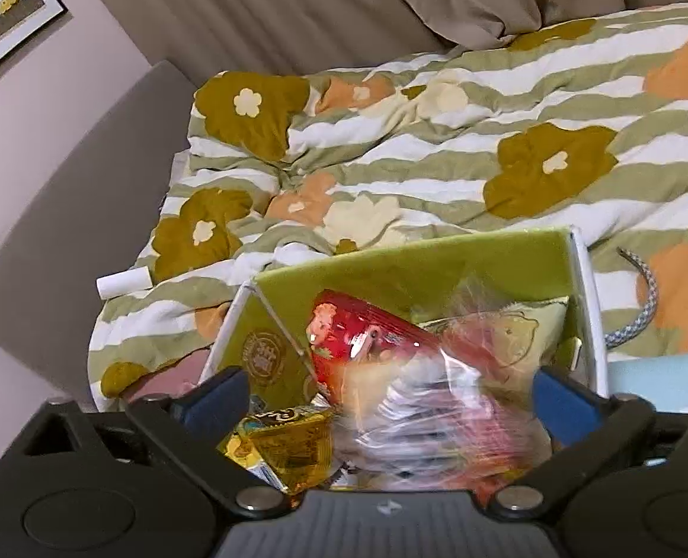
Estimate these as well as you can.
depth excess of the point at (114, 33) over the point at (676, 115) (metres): 0.721
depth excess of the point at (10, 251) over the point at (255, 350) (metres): 0.559
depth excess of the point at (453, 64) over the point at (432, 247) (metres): 0.678
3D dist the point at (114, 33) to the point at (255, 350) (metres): 1.552
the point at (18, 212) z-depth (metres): 0.976
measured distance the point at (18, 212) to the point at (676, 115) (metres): 1.542
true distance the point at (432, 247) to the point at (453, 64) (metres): 0.866
